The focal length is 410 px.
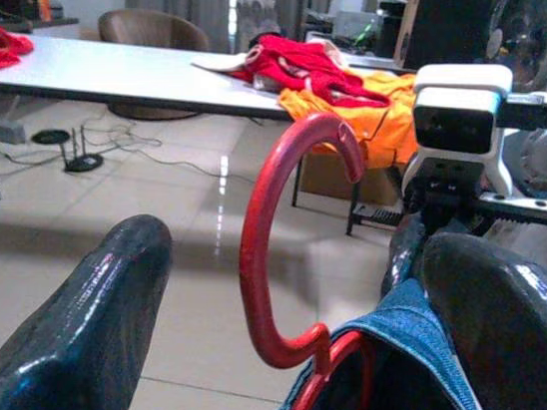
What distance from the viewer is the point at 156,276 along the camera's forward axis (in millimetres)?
85

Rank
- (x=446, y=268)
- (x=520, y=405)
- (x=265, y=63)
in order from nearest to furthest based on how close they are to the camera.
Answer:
(x=520, y=405) → (x=446, y=268) → (x=265, y=63)

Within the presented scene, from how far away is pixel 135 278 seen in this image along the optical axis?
0.08 m

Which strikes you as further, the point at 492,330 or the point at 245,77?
the point at 245,77

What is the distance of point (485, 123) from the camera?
0.694ft

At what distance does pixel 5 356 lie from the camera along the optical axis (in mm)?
58

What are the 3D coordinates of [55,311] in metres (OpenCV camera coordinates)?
(-0.034, 0.016, 0.062)

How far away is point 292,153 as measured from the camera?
106mm

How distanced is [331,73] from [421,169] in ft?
2.71

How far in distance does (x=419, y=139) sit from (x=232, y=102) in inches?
28.36

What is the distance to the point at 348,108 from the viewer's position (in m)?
0.93

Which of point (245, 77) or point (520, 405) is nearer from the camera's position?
point (520, 405)

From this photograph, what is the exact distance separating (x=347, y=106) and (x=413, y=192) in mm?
714

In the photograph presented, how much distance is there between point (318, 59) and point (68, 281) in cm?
109.0

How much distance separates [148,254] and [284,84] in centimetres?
95.5

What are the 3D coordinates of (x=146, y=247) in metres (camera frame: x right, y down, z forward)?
(-0.026, 0.009, 0.082)

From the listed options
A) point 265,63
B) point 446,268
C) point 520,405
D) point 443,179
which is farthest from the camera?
point 265,63

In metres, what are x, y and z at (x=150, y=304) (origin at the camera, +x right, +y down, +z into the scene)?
(-0.025, 0.020, 0.083)

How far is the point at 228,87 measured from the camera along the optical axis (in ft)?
3.30

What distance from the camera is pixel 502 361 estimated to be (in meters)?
0.07

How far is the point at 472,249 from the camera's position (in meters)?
0.09

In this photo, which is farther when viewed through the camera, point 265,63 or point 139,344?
point 265,63
